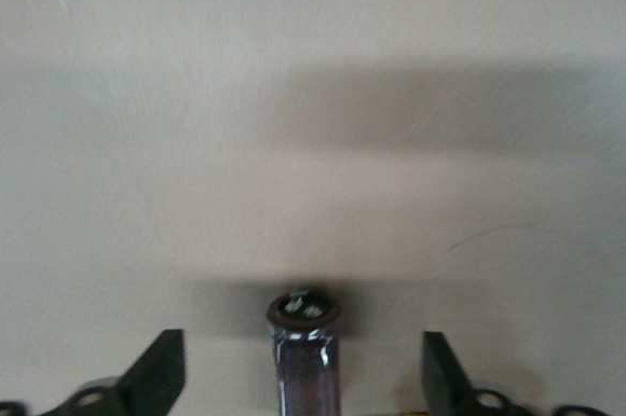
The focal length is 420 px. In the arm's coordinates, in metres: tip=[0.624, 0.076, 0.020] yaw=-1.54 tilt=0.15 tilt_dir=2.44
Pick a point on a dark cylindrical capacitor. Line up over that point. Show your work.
Dark cylindrical capacitor: pixel (302, 372)
Spot straight below the gripper: (303, 355)
Error right in the image ≈ 0.001 m
Error up in the image ≈ -0.004 m
Image right, in the arm's axes = (cos(yaw), sin(yaw)) = (cos(-1.54), sin(-1.54)) = (0.031, -1.000)
Image up, in the arm's axes = (-sin(yaw), cos(yaw)) = (1.000, 0.031)
Move = error right × image right + error up × image up = 0.001 × (0.031, -1.000) + (-0.004) × (1.000, 0.031) = (-0.004, -0.001) m
New position = tip + move = (0.624, 0.076) + (-0.004, -0.001) = (0.620, 0.075) m
Length of the move = √((-0.004)² + (-0.001)²) = 0.004 m
Already lined up (within 0.02 m)? 0.004 < 0.02, so yes
